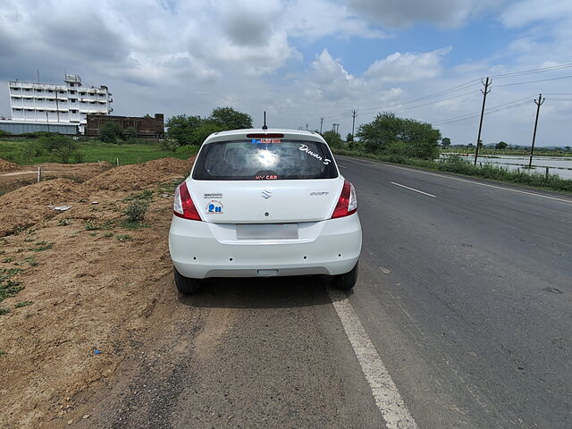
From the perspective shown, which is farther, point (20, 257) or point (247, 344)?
point (20, 257)

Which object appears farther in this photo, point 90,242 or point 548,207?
point 548,207

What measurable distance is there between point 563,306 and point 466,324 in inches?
50.0

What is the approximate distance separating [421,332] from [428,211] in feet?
20.9

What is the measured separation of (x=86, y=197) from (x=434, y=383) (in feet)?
33.5

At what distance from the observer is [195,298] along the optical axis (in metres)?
3.88

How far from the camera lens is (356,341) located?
3.03 m

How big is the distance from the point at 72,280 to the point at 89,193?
7560 mm

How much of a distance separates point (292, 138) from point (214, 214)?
123 cm

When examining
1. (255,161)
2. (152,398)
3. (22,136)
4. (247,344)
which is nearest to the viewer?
(152,398)

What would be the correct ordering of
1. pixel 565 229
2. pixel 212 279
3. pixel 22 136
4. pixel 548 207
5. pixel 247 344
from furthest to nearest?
1. pixel 22 136
2. pixel 548 207
3. pixel 565 229
4. pixel 212 279
5. pixel 247 344

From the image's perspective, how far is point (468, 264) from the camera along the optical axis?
504cm

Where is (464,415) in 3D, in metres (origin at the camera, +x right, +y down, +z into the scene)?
(1.07, 1.20, 2.24)

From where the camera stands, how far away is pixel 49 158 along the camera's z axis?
28531 mm

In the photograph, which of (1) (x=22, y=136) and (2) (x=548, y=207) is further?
(1) (x=22, y=136)

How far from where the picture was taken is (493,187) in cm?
1568

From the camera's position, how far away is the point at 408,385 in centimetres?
251

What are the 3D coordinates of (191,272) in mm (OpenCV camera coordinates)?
(-879, 537, 3486)

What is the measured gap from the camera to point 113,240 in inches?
234

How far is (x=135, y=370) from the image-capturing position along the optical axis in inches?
105

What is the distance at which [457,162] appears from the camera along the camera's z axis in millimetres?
27188

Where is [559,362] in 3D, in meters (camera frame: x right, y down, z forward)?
(2.05, 1.10, 2.79)

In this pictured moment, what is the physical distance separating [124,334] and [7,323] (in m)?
1.05
